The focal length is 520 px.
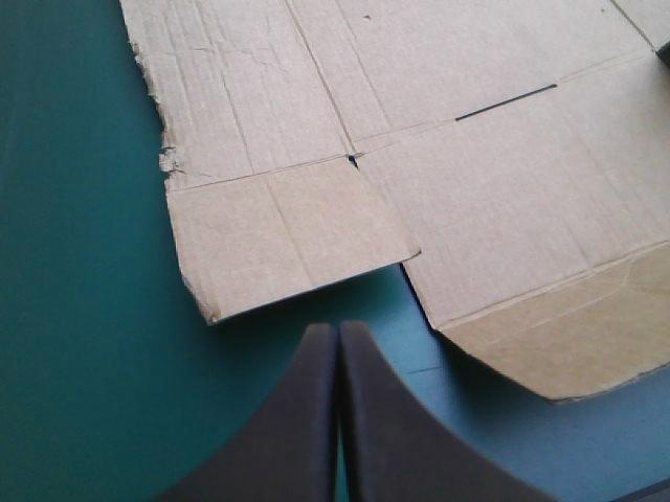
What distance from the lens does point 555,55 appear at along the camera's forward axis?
11.27 inches

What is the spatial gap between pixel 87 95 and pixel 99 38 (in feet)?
0.142

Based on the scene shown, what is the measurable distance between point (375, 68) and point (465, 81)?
0.050 m

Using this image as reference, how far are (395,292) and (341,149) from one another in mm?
83

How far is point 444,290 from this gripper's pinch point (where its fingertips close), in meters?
0.123

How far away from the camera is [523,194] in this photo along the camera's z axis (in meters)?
0.251

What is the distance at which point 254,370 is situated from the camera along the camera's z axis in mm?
222

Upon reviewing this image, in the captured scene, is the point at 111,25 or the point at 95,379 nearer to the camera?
the point at 95,379

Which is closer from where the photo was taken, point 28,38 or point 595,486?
point 595,486

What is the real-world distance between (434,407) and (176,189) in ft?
0.523

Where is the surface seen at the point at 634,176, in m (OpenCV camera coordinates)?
(0.146, -0.023, 0.251)

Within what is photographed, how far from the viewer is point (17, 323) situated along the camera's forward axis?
240 mm

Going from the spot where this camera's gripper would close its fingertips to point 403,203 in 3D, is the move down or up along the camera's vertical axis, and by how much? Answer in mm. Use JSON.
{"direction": "up", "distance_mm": 42}

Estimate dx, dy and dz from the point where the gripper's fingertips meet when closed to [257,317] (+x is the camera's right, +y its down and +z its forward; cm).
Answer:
(-3.5, 1.0, 11.2)

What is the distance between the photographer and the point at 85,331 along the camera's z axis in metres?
0.236

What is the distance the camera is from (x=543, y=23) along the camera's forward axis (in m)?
0.297

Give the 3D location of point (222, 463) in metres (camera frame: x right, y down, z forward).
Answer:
(-0.014, 0.031, 0.067)

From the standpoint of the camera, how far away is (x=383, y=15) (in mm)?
309

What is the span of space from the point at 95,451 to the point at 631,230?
252 mm

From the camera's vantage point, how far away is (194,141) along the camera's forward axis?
0.277 metres

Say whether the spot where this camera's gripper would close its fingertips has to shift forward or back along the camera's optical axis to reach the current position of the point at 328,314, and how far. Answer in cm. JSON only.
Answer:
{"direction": "forward", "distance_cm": 11.1}

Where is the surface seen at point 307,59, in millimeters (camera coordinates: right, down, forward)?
(-14, -96, 298)

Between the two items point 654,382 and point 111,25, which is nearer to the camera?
point 654,382

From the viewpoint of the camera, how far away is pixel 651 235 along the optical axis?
23.7 centimetres

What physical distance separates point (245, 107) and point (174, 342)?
13.2cm
